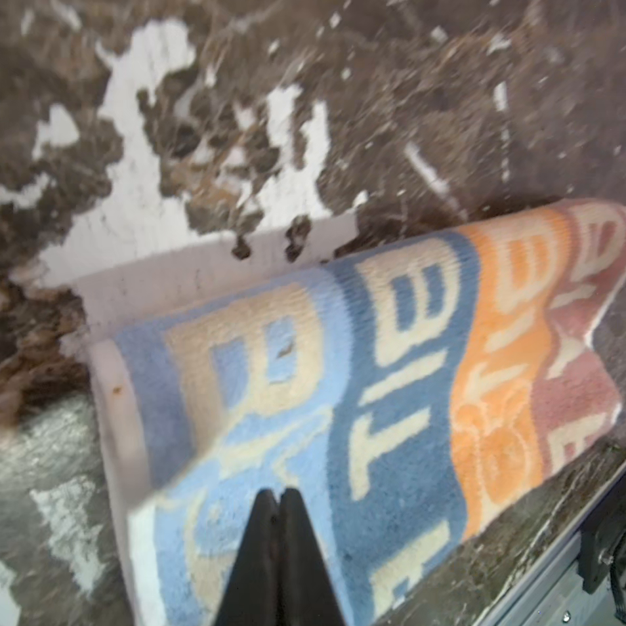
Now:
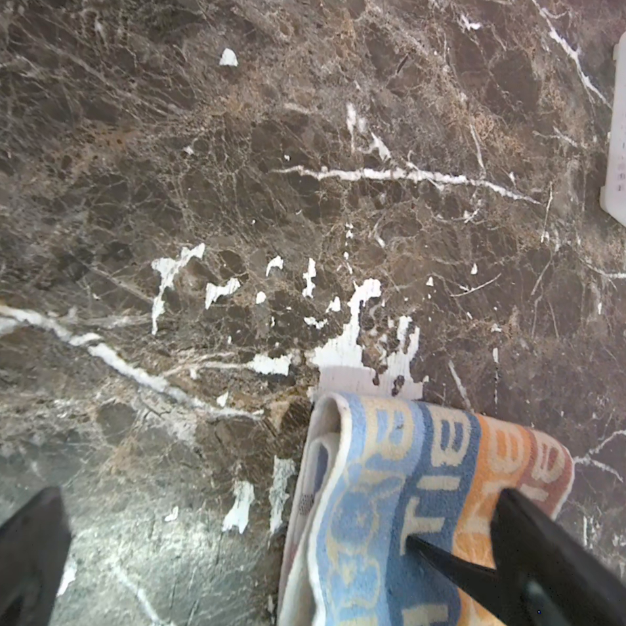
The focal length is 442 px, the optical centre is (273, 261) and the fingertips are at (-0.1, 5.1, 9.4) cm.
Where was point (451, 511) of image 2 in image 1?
[438, 395]
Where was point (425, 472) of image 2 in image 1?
[371, 382]
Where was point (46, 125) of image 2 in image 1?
out of view
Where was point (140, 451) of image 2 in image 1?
out of view
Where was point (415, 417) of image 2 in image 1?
[325, 310]
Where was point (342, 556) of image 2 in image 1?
[227, 570]
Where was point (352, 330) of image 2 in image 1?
[139, 171]
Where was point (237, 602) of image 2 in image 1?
out of view
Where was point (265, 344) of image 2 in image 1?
out of view
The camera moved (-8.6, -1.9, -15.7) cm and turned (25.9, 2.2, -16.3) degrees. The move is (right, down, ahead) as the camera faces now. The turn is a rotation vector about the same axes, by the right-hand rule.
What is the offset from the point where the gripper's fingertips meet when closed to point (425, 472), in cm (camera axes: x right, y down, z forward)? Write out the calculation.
Same point in image 1: (371, 382)
Lens distortion: small
With the camera's turn undone = (371, 382) rotated by (-25.9, -2.2, 16.3) degrees = (297, 674)
Parallax in y = 674 - 472 = 202 px
Pixels from centre = 674 - 261 = 413 px
Depth = (focal length × move down - pixels from centre × move ahead) / parallax = (442 × (-1.9) - 413 × (-15.7)) / 202 = (-839.8 - (-6484.1)) / 202 = 5644.3 / 202 = 27.9 cm
Right of the camera ≈ 9.7 cm
Down from the camera ≈ 12.5 cm
Offset = (right, down, depth) - fingertips = (9.7, 12.5, 27.9) - (-0.1, 5.1, 9.4) = (9.8, 7.4, 18.5) cm
Would closing now pinch that exact spot? no
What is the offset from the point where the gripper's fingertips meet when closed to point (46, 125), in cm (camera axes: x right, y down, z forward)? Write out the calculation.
Same point in image 1: out of view, so can't triangulate
Depth ≈ 17.9 cm
Right of the camera ≈ -9.2 cm
Down from the camera ≈ -5.1 cm
Offset = (right, down, depth) - fingertips = (-9.2, -5.1, 17.9) - (-0.1, 5.1, 9.4) = (-9.1, -10.2, 8.5) cm
Would closing now pinch that exact spot? no
